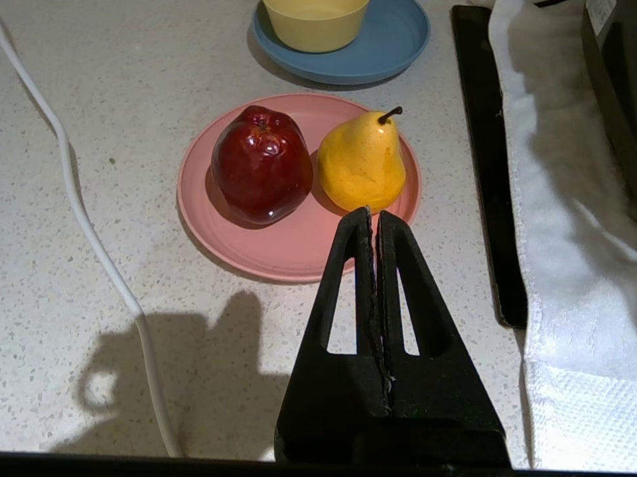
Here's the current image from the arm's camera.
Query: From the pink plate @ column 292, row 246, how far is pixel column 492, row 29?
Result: 0.382 m.
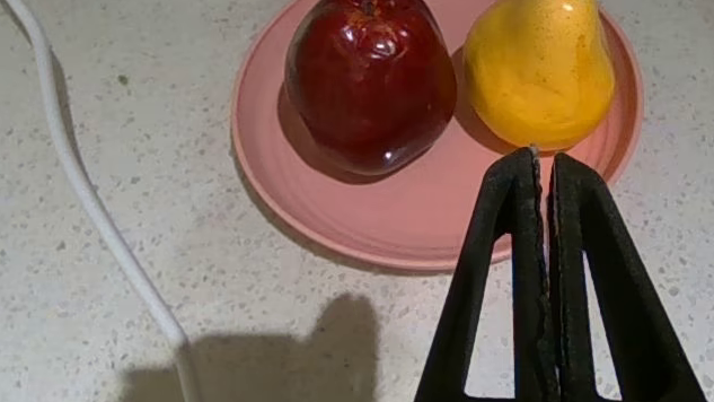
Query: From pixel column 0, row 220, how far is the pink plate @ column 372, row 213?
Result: 0.175 m.
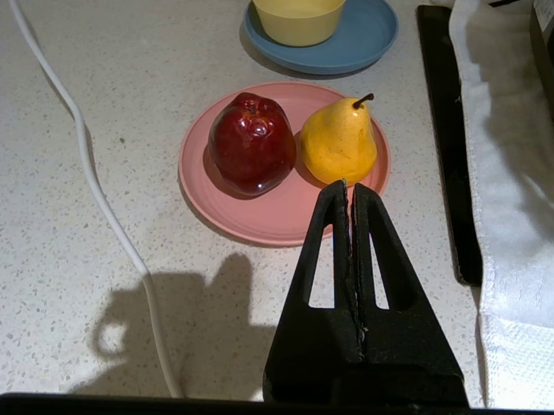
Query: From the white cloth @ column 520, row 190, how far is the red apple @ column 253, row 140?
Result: 0.270 m.
